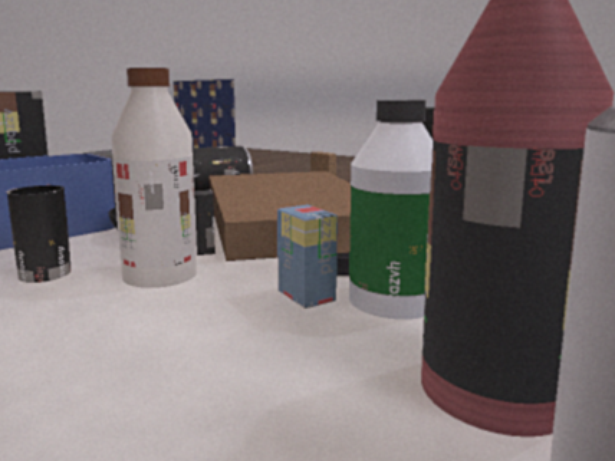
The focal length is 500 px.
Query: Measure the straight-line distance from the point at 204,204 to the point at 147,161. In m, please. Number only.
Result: 0.091
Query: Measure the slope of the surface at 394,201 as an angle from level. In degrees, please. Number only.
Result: 90
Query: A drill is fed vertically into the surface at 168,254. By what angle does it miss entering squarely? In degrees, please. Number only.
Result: 90
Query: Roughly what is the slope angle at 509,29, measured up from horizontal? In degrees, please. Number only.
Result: 63
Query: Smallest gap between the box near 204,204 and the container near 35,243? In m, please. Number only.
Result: 0.099
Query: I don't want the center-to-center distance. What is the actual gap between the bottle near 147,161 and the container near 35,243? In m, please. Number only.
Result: 0.043
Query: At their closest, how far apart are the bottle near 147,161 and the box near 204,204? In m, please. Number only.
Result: 0.018
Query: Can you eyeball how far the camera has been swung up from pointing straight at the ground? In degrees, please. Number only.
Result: 74
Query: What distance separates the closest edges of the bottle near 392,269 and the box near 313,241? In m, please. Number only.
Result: 0.009
